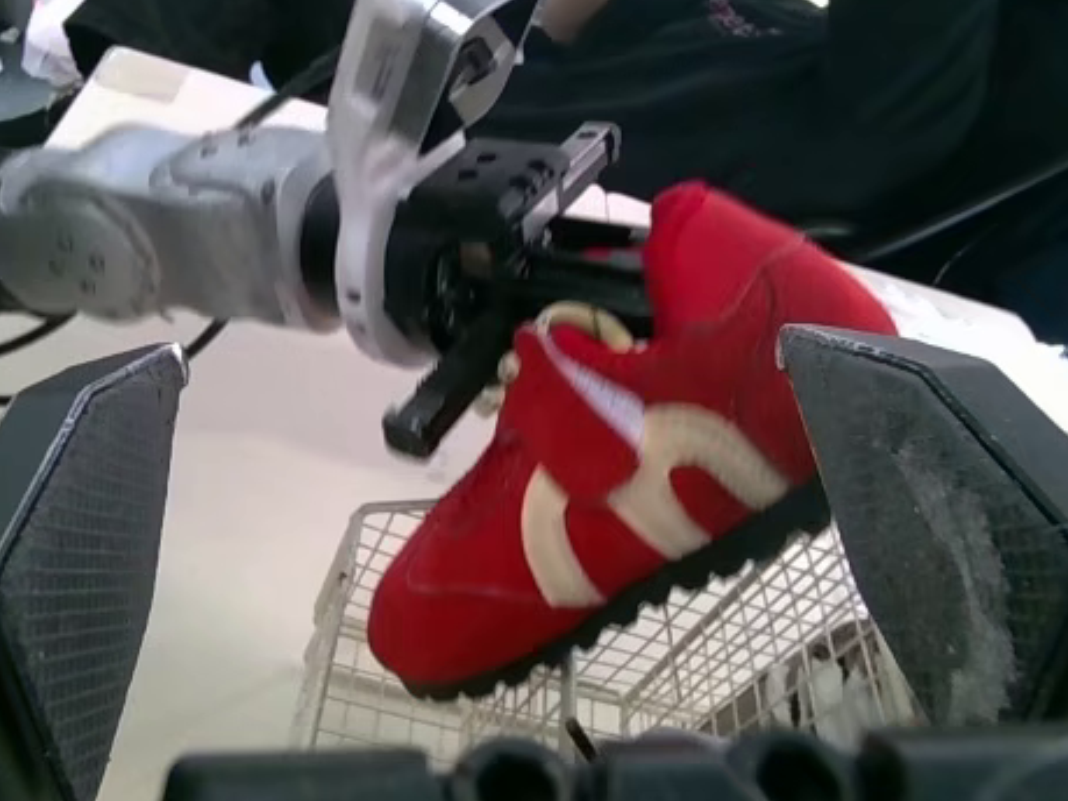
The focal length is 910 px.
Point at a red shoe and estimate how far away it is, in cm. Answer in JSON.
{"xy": [641, 473], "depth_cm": 18.0}
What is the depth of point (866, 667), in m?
0.25
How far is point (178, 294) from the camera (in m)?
0.30
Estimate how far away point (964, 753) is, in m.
0.05
